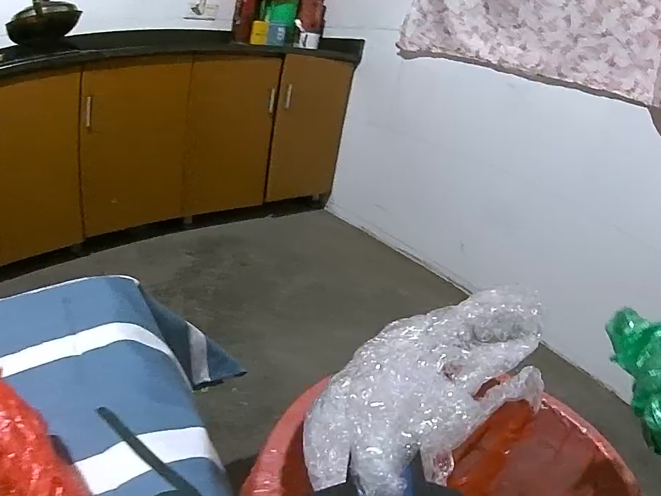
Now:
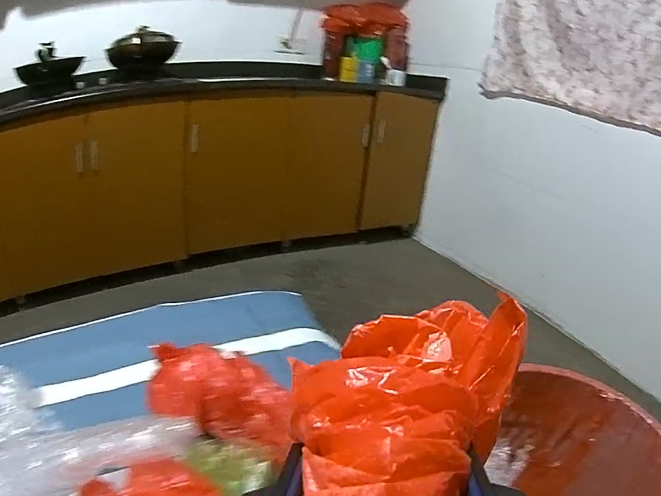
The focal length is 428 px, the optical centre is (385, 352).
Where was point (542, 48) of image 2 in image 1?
[466, 4]
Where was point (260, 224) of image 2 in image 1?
[159, 200]
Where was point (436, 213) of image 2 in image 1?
[349, 181]
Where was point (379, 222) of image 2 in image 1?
[287, 193]
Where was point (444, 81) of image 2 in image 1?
[360, 43]
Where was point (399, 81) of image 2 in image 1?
[311, 44]
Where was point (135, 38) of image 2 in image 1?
[34, 9]
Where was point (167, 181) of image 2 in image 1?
[60, 160]
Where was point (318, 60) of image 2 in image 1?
[228, 26]
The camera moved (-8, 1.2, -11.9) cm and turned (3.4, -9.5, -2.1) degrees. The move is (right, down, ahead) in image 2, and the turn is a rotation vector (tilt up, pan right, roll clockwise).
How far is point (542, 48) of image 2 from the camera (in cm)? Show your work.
In image 1: (466, 4)
Lens distortion: too large to triangulate
Depth by eye ≈ 125.8 cm
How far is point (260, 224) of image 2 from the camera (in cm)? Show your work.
In image 1: (159, 200)
Lens distortion: too large to triangulate
Depth by eye ≈ 165.8 cm
